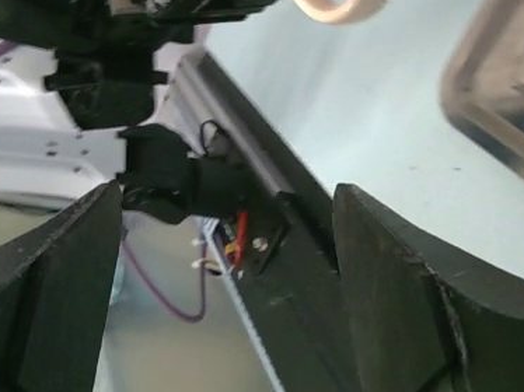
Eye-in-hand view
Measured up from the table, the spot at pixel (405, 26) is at 0 cm.
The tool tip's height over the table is 24 cm.
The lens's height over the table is 31 cm.
